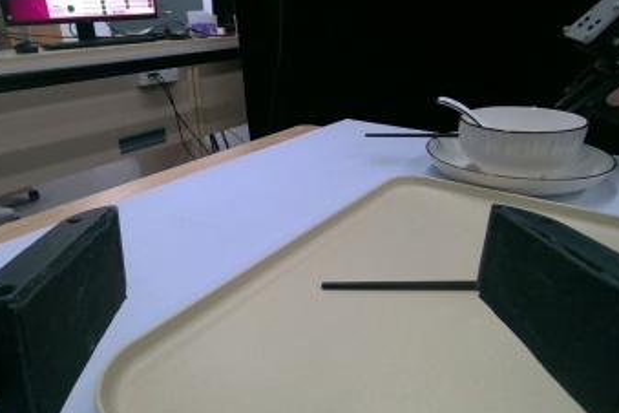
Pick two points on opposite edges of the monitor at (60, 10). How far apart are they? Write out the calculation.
Real size ~ 56.2 cm
Edges: (2, 10), (156, 10)
Size in the image = 156 - 2 = 154 px
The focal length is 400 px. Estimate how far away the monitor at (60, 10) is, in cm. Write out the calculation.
Distance from the camera = focal length * real size / size in the image = 400 * 56.2 / 154 = 146.0 cm
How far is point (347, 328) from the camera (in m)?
0.241
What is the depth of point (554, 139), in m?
0.357
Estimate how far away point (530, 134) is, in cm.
35.9
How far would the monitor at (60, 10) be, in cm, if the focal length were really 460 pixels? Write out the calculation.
Distance from the camera = focal length * real size / size in the image = 460 * 56.2 / 154 = 167.9 cm
